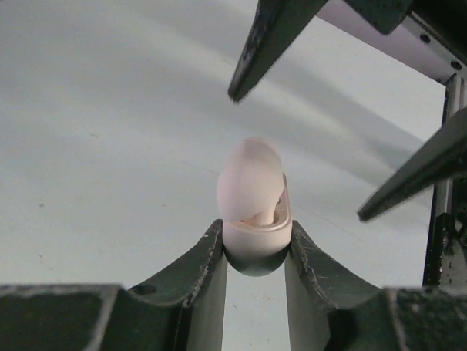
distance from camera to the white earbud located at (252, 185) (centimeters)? 11
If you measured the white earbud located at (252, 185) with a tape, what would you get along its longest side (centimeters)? 5
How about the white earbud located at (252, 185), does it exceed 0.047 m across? nope
